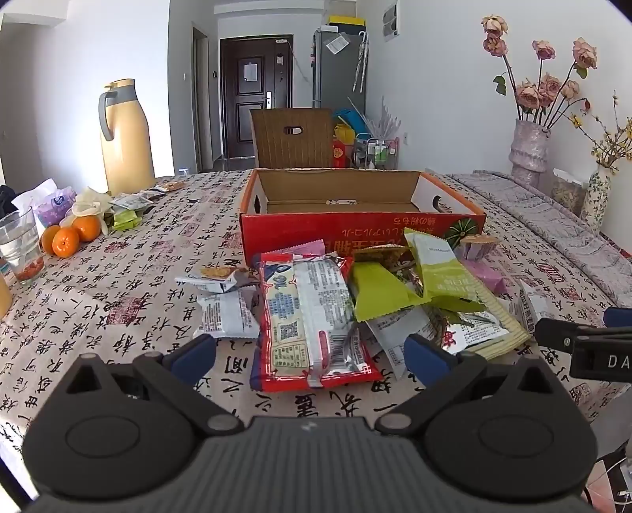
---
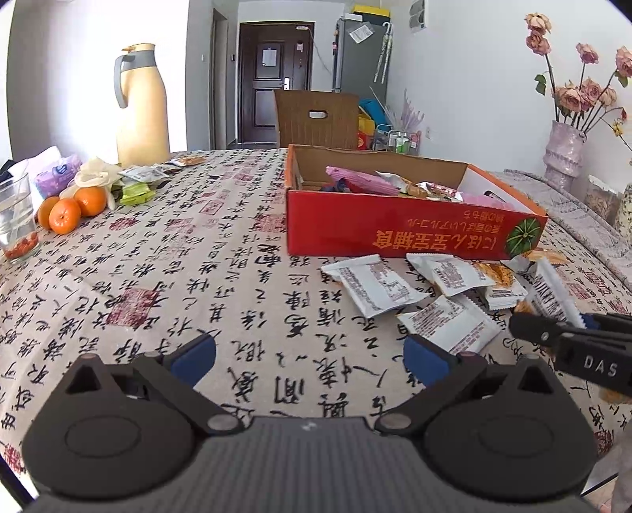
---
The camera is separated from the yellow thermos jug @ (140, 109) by 51.3 cm.
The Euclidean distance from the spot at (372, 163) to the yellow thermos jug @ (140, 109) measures 51.6 cm.
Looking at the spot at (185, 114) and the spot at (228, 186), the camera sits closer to the spot at (228, 186).
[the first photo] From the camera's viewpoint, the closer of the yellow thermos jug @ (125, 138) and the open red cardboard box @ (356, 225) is the open red cardboard box.
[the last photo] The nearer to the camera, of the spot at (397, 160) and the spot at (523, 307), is the spot at (523, 307).
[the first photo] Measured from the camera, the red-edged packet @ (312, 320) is 22.1 cm away.
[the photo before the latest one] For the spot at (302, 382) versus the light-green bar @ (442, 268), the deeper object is the light-green bar @ (442, 268).
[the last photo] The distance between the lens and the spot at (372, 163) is 46.3 cm.
